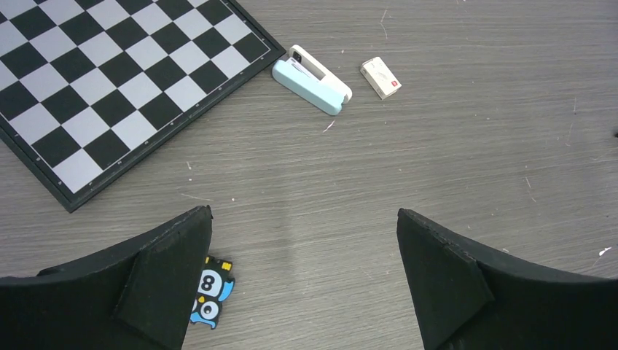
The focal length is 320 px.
- Estimate how far from the lens the stapler seen at (312, 81) is. A rough figure will do. Write numbers in words.
- Forty-one centimetres.
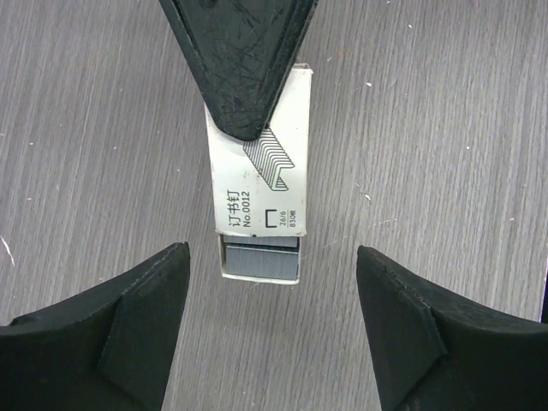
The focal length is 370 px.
- Estimate how far from the lens the box seen at (259, 171) is. A rough figure will do. Write numbers in words.
- Eleven centimetres.
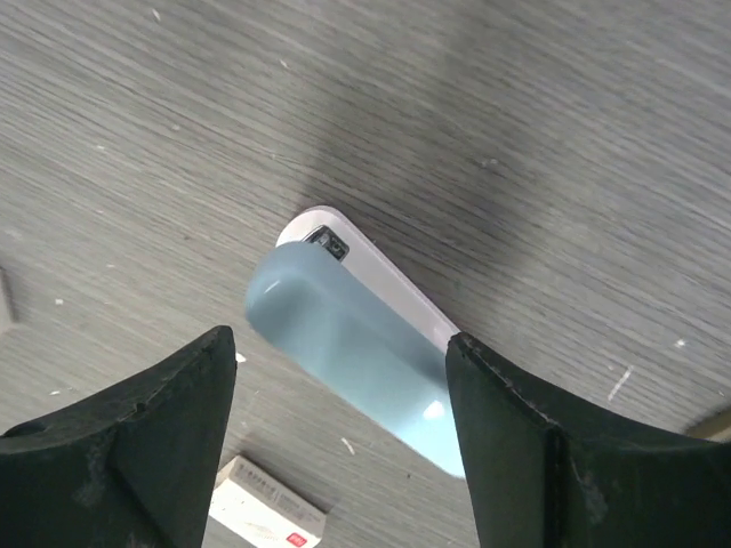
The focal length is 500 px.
- Estimate how far from the lens the stapler seen at (356, 331) is. A rough figure will do. Write numbers in words.
- Fourteen centimetres.
